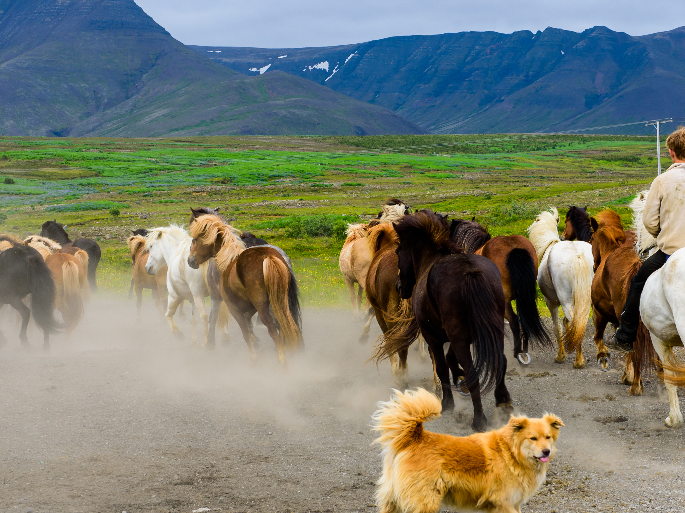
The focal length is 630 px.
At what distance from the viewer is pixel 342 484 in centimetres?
600

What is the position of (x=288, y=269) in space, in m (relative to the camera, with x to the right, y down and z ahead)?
(-0.92, 0.23, 10.64)

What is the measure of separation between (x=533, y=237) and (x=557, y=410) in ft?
13.6

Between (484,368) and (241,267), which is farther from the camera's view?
(241,267)

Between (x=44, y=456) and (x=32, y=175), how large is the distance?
7718 centimetres

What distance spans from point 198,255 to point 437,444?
782cm

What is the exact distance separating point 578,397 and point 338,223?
25.6 meters

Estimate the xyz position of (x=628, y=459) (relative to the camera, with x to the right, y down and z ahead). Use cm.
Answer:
(285, 202, 622)

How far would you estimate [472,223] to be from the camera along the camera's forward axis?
10.0 meters

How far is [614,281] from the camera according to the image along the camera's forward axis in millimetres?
8736

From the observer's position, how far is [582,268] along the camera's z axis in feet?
32.4

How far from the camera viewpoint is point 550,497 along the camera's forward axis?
5.54m

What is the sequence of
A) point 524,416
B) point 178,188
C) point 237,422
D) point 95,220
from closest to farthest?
point 524,416 < point 237,422 < point 95,220 < point 178,188

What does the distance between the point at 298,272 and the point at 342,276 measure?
3.67 m

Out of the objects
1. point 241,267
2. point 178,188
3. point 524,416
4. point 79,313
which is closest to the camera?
point 524,416

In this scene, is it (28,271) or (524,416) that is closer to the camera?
(524,416)

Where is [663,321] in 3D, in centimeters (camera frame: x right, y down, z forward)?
(348, 71, 673)

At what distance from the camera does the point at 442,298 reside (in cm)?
716

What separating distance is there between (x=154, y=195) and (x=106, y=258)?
107 ft

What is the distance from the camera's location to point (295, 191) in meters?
63.3

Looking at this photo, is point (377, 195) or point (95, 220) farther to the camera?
point (377, 195)

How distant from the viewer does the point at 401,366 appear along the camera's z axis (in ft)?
31.1

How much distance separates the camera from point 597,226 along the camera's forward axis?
11.0 m
